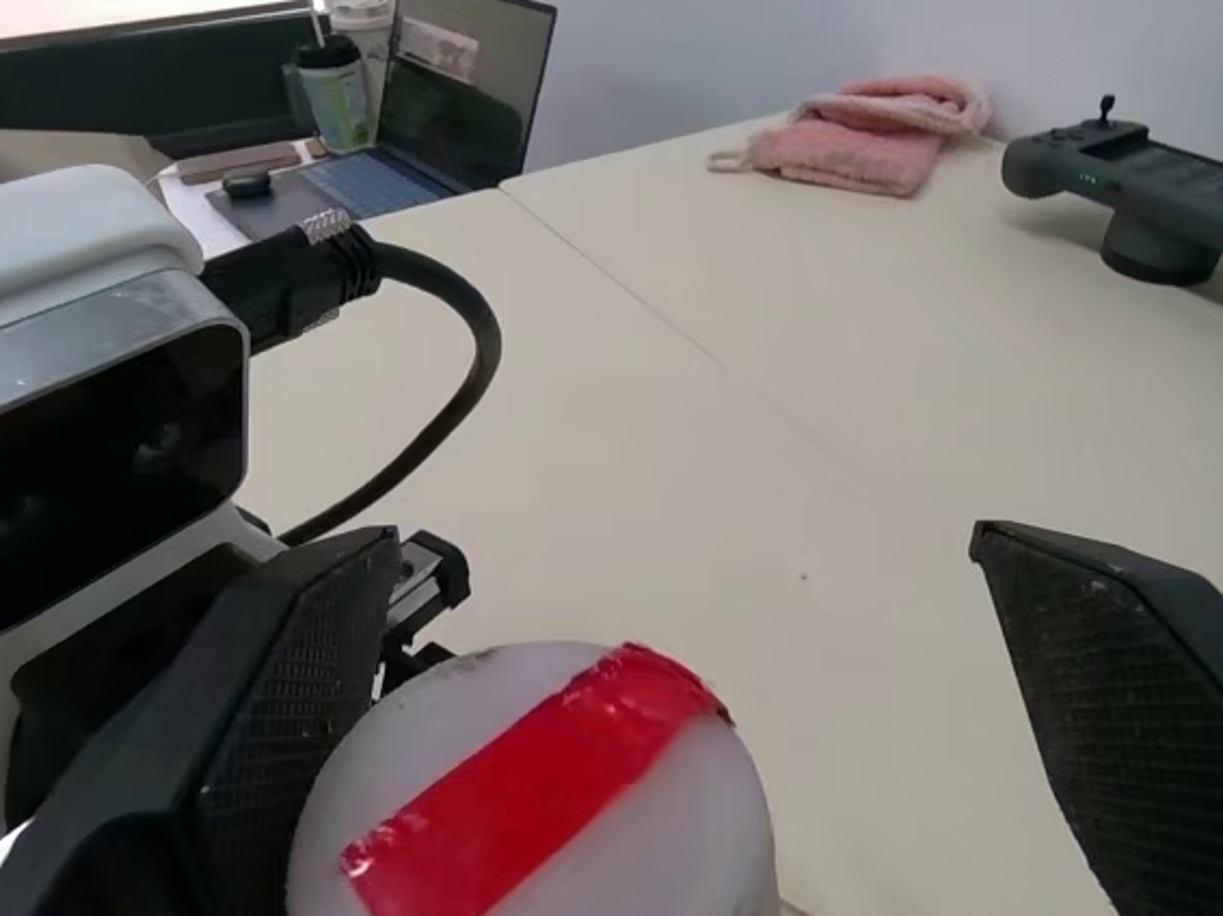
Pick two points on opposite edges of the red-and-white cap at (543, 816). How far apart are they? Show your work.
Actual span ≈ 3.9 cm
Edge pixels: (303, 816), (768, 816)
Span in the image = 768 - 303 = 465 px
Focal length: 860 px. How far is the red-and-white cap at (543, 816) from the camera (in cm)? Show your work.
Depth = focal length · actual span / span in the image = 860 · 3.9 / 465 = 7.2 cm
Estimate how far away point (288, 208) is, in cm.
97.9
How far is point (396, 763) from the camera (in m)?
0.07
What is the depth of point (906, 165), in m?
0.63
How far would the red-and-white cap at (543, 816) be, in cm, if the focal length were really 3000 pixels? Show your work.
Depth = focal length · actual span / span in the image = 3000 · 3.9 / 465 = 25.2 cm
